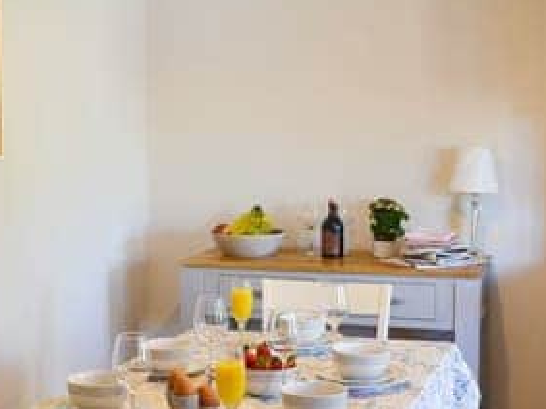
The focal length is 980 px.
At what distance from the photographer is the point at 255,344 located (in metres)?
2.46

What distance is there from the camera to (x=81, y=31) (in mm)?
3666

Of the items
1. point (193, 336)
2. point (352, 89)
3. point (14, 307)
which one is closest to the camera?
point (193, 336)

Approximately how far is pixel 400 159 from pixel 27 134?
1.43 m

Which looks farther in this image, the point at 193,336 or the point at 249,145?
the point at 249,145

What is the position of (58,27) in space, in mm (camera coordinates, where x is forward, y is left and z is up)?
(3514, 760, 628)

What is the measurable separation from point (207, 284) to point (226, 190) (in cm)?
62

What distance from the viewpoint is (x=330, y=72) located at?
393 cm

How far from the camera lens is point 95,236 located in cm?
382

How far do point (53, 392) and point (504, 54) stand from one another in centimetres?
208

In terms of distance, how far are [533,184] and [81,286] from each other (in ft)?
5.75

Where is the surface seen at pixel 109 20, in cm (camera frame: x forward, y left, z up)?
(386, 64, 72)

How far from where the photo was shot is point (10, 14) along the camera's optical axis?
3.23 meters

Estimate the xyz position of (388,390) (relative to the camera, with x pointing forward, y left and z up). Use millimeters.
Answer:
(2175, -258, -414)

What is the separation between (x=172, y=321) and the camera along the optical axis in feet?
14.0

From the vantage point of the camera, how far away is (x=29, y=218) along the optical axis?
11.0ft

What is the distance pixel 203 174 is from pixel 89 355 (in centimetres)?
89

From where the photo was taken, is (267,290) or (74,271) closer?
(267,290)

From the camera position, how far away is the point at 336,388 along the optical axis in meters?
2.03

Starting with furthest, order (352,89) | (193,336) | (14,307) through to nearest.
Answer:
(352,89) → (14,307) → (193,336)

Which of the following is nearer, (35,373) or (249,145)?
(35,373)

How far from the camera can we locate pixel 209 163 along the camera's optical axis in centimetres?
413

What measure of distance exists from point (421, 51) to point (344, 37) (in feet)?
1.04
